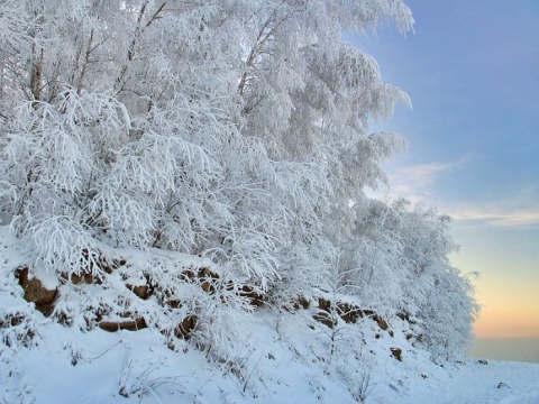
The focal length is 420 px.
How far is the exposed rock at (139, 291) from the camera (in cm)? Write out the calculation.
Opposite edges: (127, 287), (153, 289)
Actual size ≈ 35.8 cm
Size in the image = √((153 − 127)² + (289 − 287)²) = 26 px
Depth = focal length × actual size ÷ size in the image = 420 × 35.8 ÷ 26 = 578.3 cm
